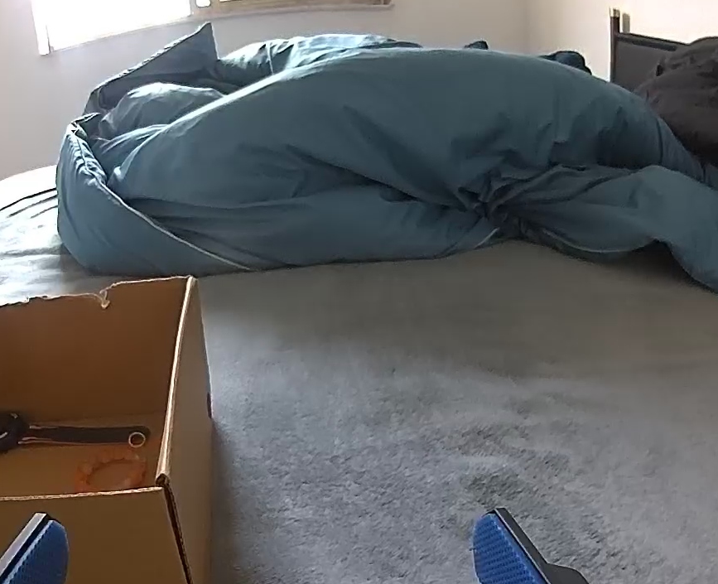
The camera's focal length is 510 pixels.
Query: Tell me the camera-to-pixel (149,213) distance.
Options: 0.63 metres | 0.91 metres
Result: 0.63 metres
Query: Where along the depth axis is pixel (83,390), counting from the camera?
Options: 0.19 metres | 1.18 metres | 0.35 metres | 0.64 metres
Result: 0.35 metres
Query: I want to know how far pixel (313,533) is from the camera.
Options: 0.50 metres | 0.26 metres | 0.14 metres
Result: 0.26 metres
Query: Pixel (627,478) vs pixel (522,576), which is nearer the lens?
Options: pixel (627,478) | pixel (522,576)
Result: pixel (522,576)
